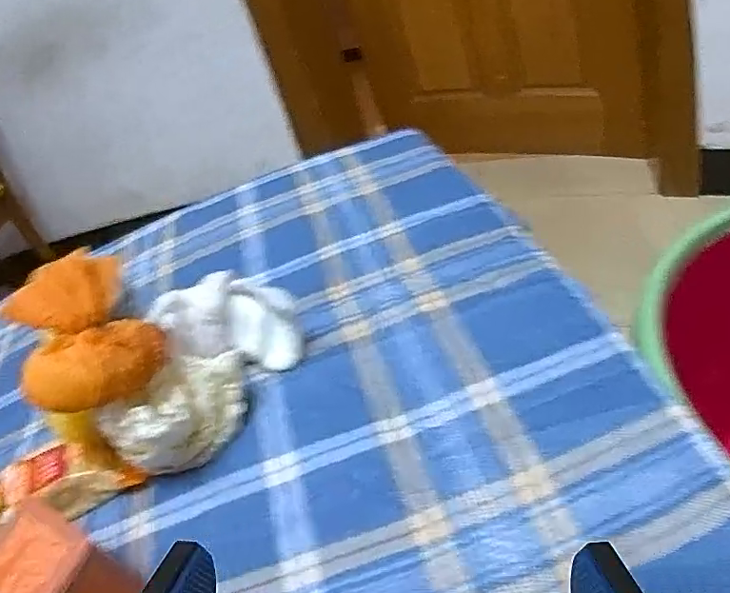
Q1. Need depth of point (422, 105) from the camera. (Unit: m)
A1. 1.66 m

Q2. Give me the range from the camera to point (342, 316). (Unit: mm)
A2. 290 mm

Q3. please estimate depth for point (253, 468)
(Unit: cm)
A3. 23 cm

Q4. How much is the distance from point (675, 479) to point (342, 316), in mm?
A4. 173 mm

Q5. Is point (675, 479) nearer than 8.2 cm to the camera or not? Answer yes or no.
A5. No

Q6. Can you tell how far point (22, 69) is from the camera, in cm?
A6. 147 cm

